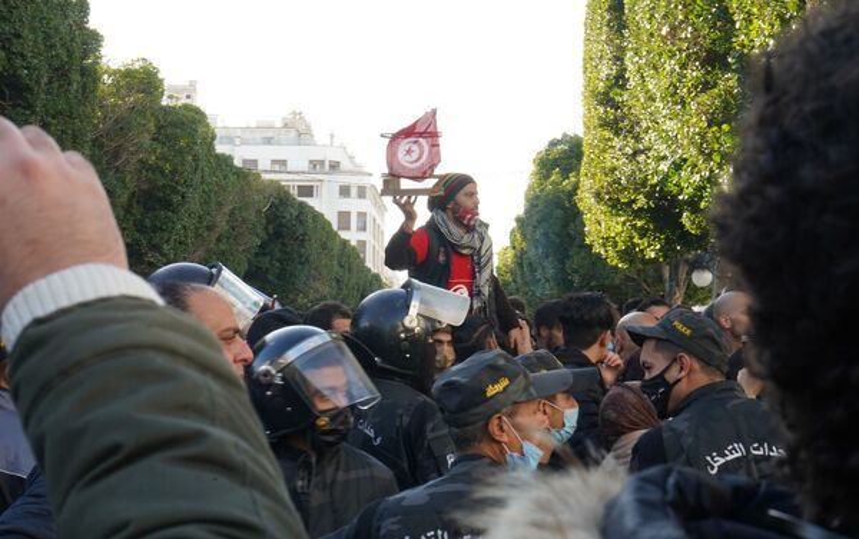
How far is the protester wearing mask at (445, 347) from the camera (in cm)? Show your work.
Edge pixels: (441, 327), (446, 369)
Physical span ≈ 25.1 cm
Span in the image = √((446 − 441)² + (369 − 327)²) = 42 px
Focal length ≈ 1250 px
Depth = focal length × physical span / span in the image = 1250 × 25.1 / 42 = 747.0 cm
